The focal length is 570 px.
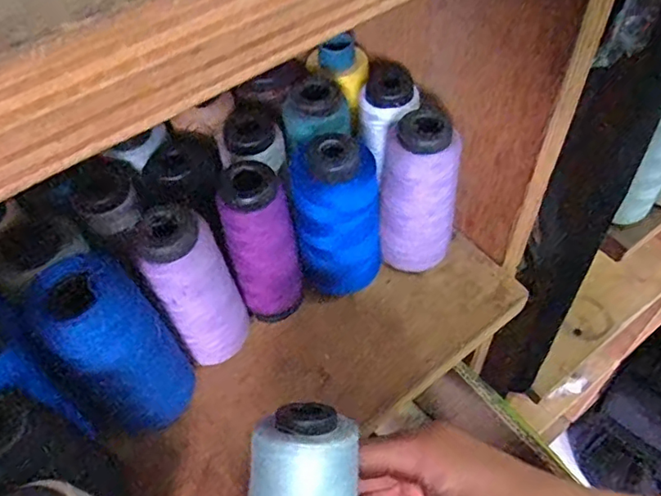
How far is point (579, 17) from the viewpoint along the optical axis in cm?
25.6

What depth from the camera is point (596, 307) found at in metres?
0.757

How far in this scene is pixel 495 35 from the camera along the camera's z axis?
0.300 metres

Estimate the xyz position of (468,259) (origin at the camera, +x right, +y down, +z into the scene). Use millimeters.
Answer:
(100, 9, 411)

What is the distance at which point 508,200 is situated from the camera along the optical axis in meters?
0.362

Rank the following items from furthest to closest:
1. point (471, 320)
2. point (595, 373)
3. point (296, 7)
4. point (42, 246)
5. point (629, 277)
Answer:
point (595, 373)
point (629, 277)
point (471, 320)
point (42, 246)
point (296, 7)

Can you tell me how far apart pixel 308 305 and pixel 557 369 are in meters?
0.454

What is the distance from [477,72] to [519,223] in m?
0.103

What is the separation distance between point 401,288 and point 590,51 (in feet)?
0.618

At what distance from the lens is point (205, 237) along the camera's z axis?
304 millimetres

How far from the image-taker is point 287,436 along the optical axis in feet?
0.790

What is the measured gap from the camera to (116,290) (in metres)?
0.322

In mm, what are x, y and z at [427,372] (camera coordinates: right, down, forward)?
(63, 81, 368)

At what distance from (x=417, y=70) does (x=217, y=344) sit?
0.706 feet

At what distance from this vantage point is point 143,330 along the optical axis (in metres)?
0.329

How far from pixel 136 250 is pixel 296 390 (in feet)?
0.451

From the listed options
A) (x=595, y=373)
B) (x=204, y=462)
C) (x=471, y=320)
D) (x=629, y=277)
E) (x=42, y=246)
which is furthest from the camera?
(x=595, y=373)

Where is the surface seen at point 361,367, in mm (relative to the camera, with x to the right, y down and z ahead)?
(20, 77, 368)

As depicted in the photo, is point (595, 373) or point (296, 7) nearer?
point (296, 7)

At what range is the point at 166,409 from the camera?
0.332 m

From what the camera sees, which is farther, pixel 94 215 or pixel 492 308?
pixel 492 308

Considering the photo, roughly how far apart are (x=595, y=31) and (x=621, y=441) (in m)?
1.156
